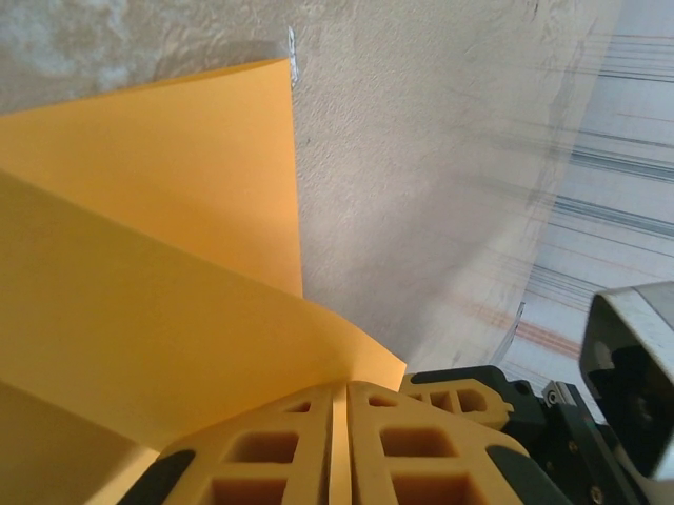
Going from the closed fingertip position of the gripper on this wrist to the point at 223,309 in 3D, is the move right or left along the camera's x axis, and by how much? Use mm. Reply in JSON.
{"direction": "left", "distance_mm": 19}

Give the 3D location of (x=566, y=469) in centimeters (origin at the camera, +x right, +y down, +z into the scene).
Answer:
(8.2, 7.7, 14.3)

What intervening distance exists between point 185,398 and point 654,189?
641 millimetres

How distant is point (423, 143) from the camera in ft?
0.49

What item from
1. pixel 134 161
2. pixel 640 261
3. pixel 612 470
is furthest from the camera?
pixel 640 261

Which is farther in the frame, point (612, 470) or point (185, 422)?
point (612, 470)

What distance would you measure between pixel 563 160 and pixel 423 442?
20.69 inches

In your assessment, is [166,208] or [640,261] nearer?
[166,208]

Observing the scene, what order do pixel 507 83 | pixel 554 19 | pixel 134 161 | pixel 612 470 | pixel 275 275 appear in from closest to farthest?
pixel 134 161
pixel 275 275
pixel 612 470
pixel 507 83
pixel 554 19

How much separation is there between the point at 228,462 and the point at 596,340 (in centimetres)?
12.8

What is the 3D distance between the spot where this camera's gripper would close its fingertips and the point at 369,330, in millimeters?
73

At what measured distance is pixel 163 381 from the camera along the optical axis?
67 mm

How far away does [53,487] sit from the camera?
0.220 ft

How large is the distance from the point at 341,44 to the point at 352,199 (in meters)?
0.04

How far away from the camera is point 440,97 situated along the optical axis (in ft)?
0.48

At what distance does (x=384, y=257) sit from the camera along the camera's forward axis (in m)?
0.15

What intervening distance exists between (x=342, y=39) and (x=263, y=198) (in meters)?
0.04

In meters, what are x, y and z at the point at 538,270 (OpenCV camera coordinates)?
(0.325, 0.033, 0.644)

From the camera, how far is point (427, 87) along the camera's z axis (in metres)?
0.14

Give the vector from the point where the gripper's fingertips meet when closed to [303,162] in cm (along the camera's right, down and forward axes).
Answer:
(-0.8, -5.5, 0.4)

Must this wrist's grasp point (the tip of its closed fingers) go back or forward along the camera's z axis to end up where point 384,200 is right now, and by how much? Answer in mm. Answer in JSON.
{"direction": "forward", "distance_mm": 45}

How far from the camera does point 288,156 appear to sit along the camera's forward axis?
0.289ft

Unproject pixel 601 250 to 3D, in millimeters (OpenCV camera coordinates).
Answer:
(386, 1, 583)

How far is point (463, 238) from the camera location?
236mm

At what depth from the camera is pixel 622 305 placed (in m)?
0.12

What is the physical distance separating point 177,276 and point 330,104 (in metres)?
0.06

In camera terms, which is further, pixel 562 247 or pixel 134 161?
pixel 562 247
